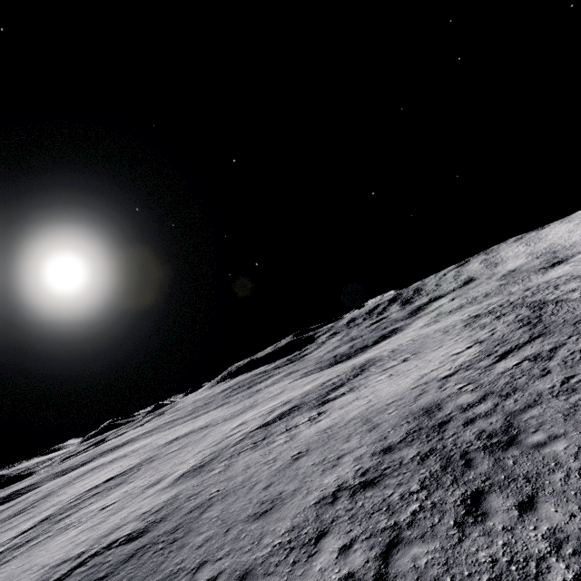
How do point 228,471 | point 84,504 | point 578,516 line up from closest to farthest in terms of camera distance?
1. point 578,516
2. point 228,471
3. point 84,504

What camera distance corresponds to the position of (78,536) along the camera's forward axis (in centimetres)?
1692

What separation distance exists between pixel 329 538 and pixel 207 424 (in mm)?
36885

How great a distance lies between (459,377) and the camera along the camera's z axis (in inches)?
573

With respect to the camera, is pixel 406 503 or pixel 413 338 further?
pixel 413 338

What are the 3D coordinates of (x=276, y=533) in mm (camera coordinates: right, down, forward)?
(-427, 7373, 8820)

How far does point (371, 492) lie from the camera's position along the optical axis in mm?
8648

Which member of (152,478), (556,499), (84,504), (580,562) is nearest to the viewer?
(580,562)

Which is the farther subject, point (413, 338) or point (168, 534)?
point (413, 338)

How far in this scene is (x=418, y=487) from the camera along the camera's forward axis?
7.99 metres

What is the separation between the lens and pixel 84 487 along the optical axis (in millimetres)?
33438

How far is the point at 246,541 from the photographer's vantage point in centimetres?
909

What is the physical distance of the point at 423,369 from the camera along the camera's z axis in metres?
19.0

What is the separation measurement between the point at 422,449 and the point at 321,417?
9602mm

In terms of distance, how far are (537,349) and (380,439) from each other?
886 centimetres

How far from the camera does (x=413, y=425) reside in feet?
38.1

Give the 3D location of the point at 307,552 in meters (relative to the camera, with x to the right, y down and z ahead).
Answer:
(0.43, 6.78, 7.52)

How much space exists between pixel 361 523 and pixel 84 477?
166ft

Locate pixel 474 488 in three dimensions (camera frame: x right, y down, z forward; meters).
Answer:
(4.47, 4.82, 7.06)

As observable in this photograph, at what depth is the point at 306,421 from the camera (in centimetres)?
1909

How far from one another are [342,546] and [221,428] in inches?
1078

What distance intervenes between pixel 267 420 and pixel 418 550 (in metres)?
20.4

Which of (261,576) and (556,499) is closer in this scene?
(556,499)
